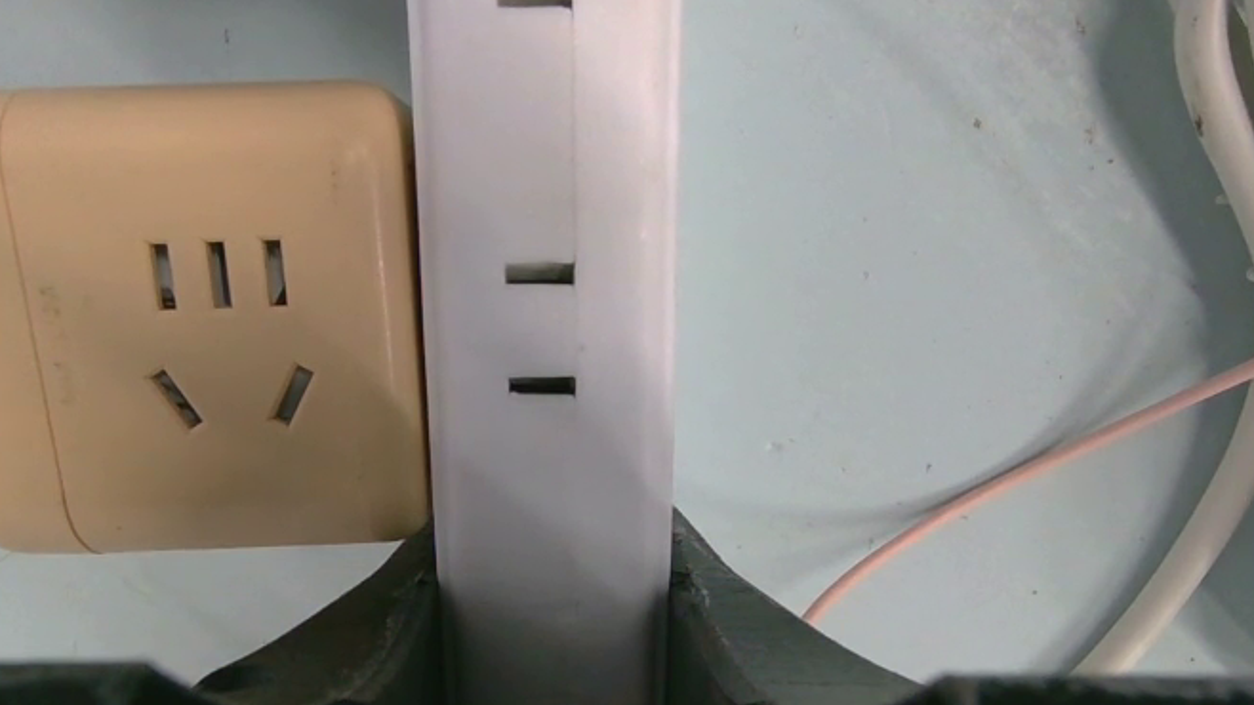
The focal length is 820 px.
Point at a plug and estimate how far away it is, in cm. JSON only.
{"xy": [159, 244], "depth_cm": 9.3}
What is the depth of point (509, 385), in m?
0.10
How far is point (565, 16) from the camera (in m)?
0.09
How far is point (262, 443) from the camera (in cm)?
9.8
